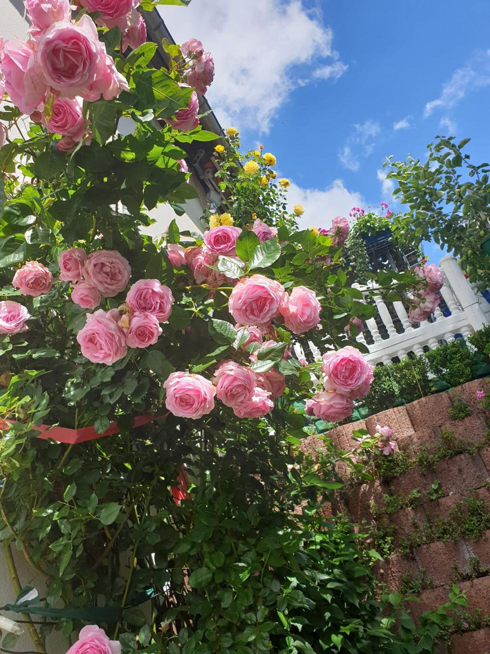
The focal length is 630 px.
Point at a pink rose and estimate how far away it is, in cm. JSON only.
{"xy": [102, 338], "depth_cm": 118.6}
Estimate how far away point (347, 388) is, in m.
1.377
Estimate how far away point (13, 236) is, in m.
1.272
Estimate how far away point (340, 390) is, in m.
1.394
